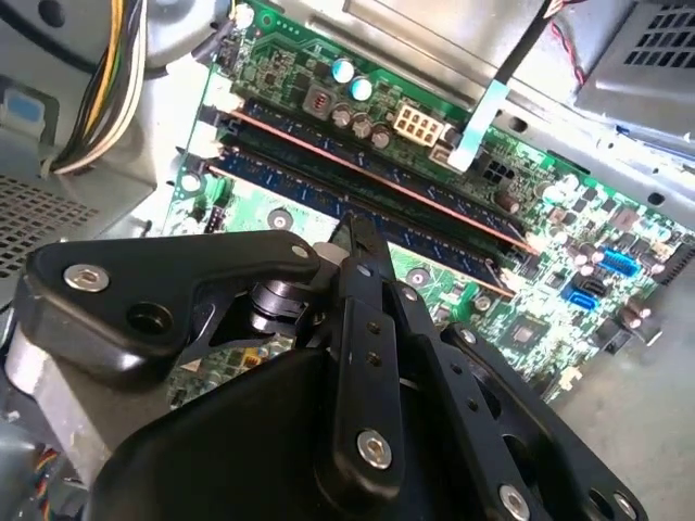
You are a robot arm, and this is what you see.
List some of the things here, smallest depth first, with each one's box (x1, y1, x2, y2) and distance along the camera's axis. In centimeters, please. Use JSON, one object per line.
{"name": "perforated metal box", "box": [0, 175, 99, 279], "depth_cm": 14.6}
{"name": "perforated metal box", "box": [577, 3, 695, 156], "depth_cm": 15.5}
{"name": "blue RAM module", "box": [211, 148, 514, 296], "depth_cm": 16.8}
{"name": "yellow and black cable bundle", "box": [50, 0, 142, 171], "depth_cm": 17.2}
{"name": "blue RAM module", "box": [236, 100, 538, 254], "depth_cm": 18.3}
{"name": "red wire", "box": [551, 20, 586, 86], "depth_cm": 19.1}
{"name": "red wire", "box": [35, 448, 58, 473], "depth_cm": 19.1}
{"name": "yellow and black cable bundle", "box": [35, 448, 59, 521], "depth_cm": 19.2}
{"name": "green motherboard", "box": [165, 1, 692, 402], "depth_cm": 20.5}
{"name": "blue SATA port", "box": [599, 249, 641, 278], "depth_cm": 21.3}
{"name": "blue SATA port", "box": [561, 285, 599, 312], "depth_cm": 21.9}

